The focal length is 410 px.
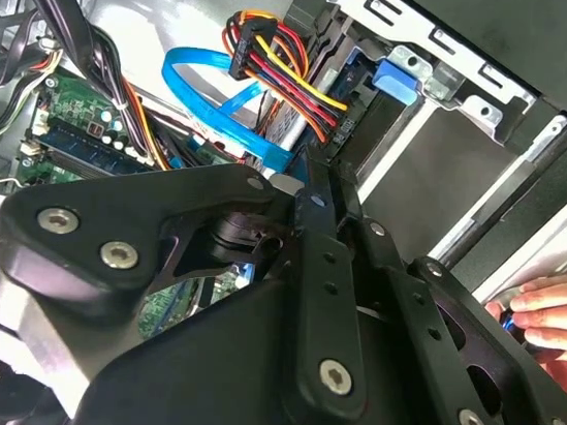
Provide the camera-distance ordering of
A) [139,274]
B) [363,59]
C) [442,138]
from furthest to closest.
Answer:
[442,138] → [363,59] → [139,274]

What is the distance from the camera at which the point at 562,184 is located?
0.153 metres

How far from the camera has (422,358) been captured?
3.10 inches

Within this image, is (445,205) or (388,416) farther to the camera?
(445,205)

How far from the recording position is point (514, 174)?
6.25 inches

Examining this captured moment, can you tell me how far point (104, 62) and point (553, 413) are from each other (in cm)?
24.4

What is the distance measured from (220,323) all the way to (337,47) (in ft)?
0.509

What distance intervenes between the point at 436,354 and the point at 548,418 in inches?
1.11

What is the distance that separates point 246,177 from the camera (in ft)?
0.376

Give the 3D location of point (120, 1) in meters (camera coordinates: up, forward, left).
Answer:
(0.146, 0.278, 0.113)

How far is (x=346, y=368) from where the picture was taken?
0.069 meters

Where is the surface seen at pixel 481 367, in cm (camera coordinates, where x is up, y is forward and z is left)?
(-3.9, 10.2, -5.0)

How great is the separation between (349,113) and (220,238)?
0.075 metres

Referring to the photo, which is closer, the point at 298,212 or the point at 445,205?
the point at 298,212

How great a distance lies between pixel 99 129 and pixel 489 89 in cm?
26.8

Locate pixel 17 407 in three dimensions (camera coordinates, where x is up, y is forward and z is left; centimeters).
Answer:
(-15.1, 32.5, 20.6)

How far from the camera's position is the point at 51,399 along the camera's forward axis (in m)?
0.338

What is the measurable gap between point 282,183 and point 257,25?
2.52 inches

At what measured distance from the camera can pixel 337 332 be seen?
75mm

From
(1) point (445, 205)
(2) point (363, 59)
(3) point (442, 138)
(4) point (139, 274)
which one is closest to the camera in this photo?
(4) point (139, 274)

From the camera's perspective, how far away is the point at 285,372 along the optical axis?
2.70 inches

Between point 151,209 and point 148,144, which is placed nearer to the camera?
point 151,209

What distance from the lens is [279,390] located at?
2.67 inches
